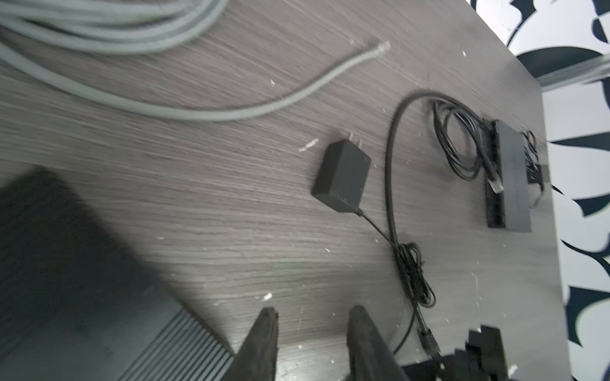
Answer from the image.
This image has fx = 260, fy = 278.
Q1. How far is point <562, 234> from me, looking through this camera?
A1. Estimated at 63 centimeters.

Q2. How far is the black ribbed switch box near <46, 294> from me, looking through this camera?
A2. Estimated at 12 centimeters.

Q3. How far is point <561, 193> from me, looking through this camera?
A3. Estimated at 64 centimeters.

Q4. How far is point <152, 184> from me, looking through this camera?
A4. Estimated at 16 centimeters.

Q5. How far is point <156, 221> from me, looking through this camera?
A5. Estimated at 16 centimeters.

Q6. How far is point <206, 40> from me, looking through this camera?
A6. Estimated at 19 centimeters.

